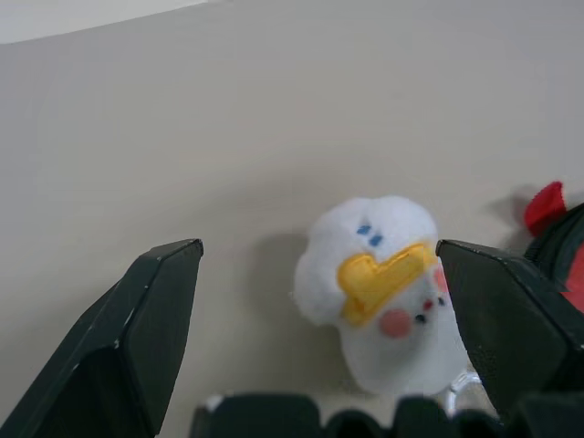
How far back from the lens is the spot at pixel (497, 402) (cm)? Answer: The spot at pixel (497, 402) sits about 7 cm away.
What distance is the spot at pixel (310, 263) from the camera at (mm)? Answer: I'd say 126 mm.
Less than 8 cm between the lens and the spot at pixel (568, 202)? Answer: no
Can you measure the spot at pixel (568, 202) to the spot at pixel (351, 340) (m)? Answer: They're about 0.15 m apart.
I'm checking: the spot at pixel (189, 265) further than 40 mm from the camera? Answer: yes
